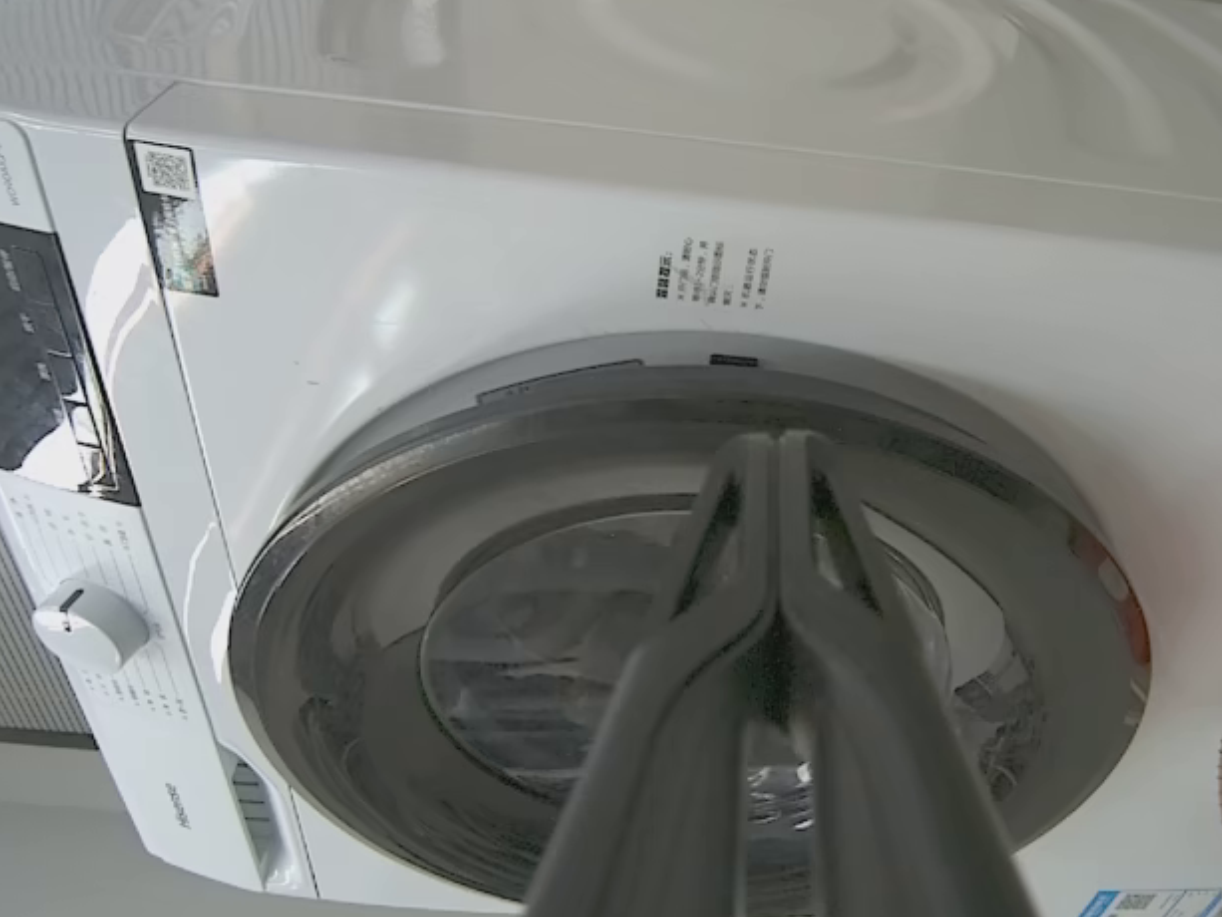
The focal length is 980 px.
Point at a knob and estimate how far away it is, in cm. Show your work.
Location: (86, 622)
Edge pixels: (52, 591), (123, 661)
Size in pixels = √((123 − 52)² + (661 − 591)²) = 100 px
Real size ≈ 5.4 cm
Depth = focal length × real size ÷ size in pixels = 980 × 5.4 ÷ 100 = 52.9 cm
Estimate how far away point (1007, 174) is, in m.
0.449
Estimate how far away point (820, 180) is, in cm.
42.1
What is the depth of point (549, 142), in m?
0.418
